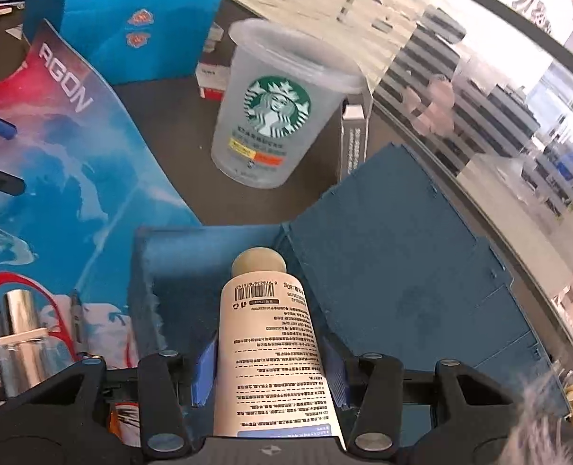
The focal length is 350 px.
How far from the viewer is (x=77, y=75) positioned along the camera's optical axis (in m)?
0.382

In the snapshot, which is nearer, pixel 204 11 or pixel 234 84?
pixel 234 84

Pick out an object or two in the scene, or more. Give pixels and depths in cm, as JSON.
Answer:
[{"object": "open blue container box", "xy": [187, 263], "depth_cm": 25.4}, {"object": "white cream tube", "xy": [272, 344], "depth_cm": 11.0}, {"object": "shiny metal cylinder", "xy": [22, 320], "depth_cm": 19.0}]

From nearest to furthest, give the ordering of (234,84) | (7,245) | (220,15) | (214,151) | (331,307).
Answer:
(331,307)
(7,245)
(234,84)
(214,151)
(220,15)

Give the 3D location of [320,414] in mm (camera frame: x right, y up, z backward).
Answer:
(10, -52, -92)

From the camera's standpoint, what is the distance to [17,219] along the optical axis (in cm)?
26.8

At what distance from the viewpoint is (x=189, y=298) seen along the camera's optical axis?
29.3cm

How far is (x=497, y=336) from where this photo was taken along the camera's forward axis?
6.31 inches

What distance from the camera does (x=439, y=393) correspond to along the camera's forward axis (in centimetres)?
7.4

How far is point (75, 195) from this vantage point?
0.318 m

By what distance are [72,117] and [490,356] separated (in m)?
0.505

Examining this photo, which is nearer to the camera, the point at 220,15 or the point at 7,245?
the point at 7,245

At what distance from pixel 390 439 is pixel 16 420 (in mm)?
73

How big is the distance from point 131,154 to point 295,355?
0.359 metres

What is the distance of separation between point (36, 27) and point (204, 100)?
12.97 inches

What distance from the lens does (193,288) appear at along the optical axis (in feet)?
0.932

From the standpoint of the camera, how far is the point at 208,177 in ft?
1.390

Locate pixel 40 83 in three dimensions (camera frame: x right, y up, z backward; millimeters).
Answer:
(-351, 225, -390)
